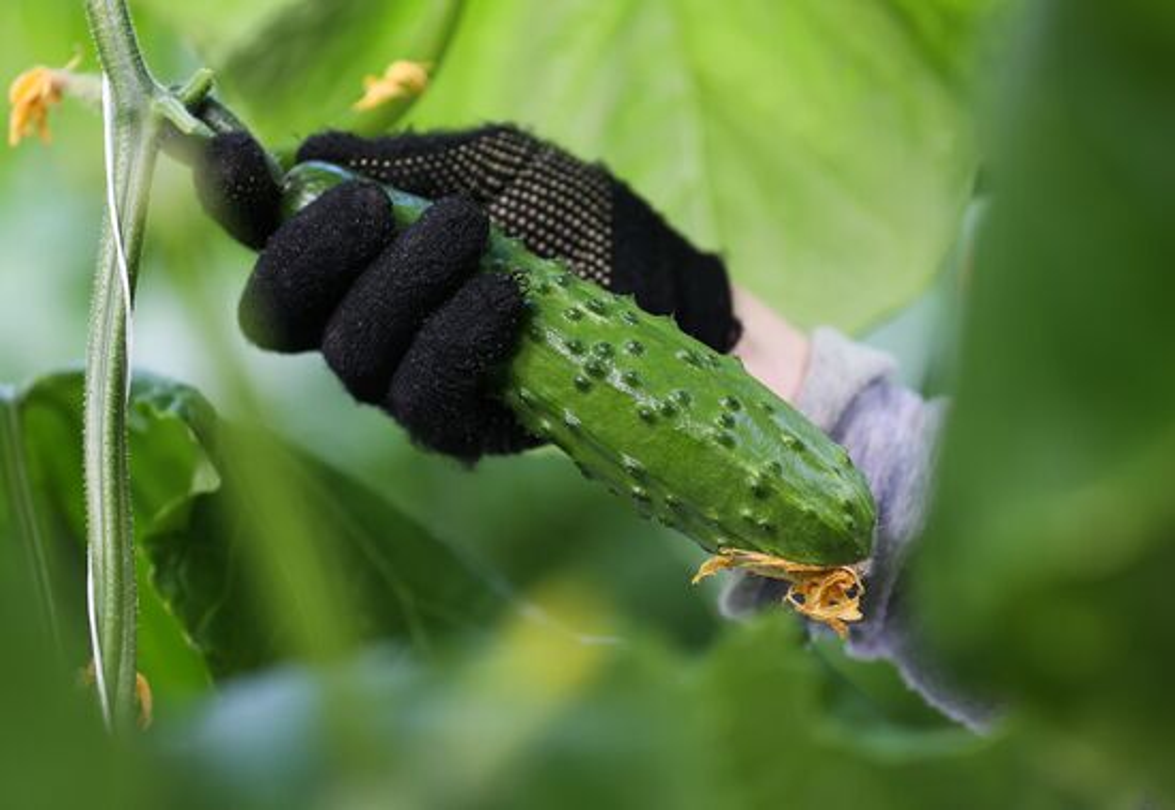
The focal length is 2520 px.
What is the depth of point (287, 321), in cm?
54.2
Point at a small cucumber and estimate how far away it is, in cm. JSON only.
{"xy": [661, 411], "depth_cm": 50.2}
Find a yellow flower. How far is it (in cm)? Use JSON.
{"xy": [804, 584], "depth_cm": 51.3}
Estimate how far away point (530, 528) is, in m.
0.778
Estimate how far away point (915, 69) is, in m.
0.757
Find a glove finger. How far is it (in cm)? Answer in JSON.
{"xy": [402, 296], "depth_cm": 52.2}
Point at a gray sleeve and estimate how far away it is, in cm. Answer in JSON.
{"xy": [898, 496], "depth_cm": 60.7}
